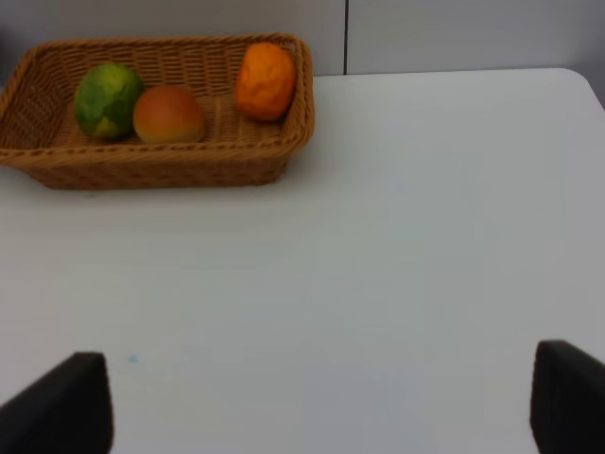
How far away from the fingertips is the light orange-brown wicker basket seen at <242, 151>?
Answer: roughly 37.8 cm
